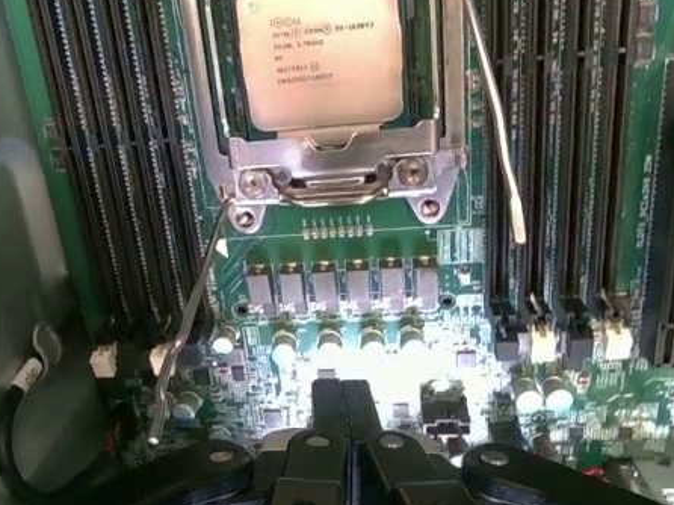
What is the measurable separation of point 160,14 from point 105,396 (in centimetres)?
13.6

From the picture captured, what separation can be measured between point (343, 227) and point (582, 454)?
0.12 metres

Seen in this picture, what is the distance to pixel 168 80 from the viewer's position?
6.50 inches

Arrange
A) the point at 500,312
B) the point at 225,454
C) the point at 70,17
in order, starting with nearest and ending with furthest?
the point at 225,454, the point at 70,17, the point at 500,312

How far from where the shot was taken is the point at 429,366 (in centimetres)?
20.1

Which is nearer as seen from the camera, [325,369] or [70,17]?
[70,17]

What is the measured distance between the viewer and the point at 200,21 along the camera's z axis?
160 mm

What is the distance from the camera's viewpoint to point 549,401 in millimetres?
196

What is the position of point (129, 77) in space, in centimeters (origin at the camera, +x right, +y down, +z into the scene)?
(-5.9, -5.0, 16.3)

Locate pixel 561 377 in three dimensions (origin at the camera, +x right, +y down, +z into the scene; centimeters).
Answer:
(7.2, 4.0, 19.9)

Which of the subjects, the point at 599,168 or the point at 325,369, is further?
the point at 325,369

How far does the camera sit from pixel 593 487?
97mm

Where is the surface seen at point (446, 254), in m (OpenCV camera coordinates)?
(0.033, 0.001, 0.184)

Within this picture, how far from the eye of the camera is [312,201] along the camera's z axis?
6.87 inches

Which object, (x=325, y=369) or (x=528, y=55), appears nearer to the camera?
(x=528, y=55)

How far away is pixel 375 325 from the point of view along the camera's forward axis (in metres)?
0.20

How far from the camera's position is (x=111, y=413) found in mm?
216

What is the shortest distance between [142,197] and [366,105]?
74 millimetres

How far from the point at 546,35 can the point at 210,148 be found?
3.80 inches

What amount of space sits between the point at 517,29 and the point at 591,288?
7.9cm

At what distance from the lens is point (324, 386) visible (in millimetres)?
145

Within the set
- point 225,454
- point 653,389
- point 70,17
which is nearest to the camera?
point 225,454

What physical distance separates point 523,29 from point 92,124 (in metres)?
0.12
